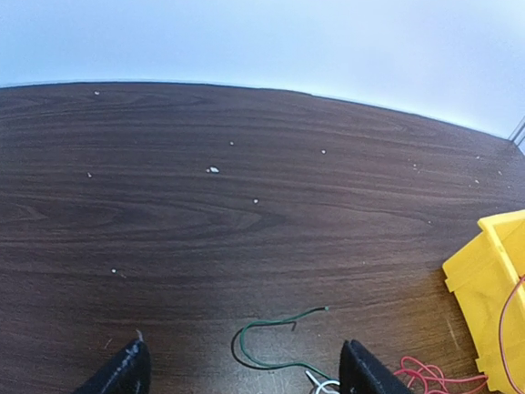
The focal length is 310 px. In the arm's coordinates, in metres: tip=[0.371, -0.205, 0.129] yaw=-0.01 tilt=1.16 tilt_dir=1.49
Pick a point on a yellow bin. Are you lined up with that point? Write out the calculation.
Yellow bin: pixel (483, 272)
Going straight down, the gripper lands at: (213, 391)
Error right in the picture ≈ 0.240 m
Error up in the picture ≈ 0.076 m
Picture right, in the arm's axes = (cos(yaw), sin(yaw)) = (cos(-0.01), sin(-0.01)) = (1.000, -0.010)
Picture up, in the arm's axes = (-sin(yaw), cos(yaw)) = (0.010, 1.000)
Move = error right * picture right + error up * picture up = 0.240 * (1.000, -0.010) + 0.076 * (0.010, 1.000) = (0.241, 0.074) m
New position = tip + move = (0.371, -0.205) + (0.241, 0.074) = (0.612, -0.131) m
Distance to move = sqrt(0.241^2 + 0.074^2) = 0.252 m
Lined up (within 0.02 m)? 0.252 >= 0.02, so no
